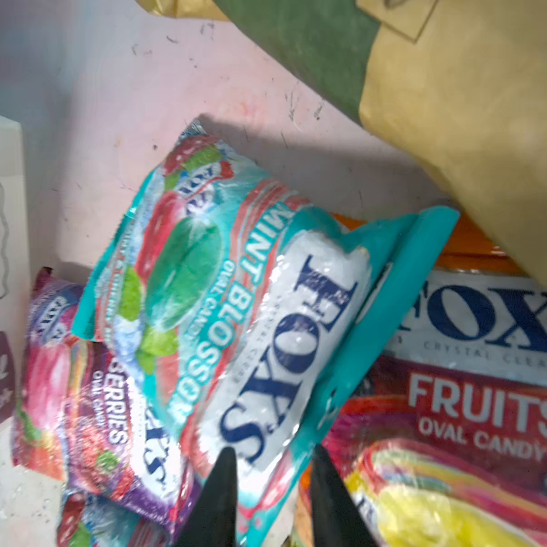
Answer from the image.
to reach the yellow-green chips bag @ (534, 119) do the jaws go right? Yes.
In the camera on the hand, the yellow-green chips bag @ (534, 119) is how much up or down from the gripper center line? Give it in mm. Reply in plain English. It's 88 millimetres up.
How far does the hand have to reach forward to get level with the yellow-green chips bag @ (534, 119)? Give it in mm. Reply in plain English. About 8 millimetres.
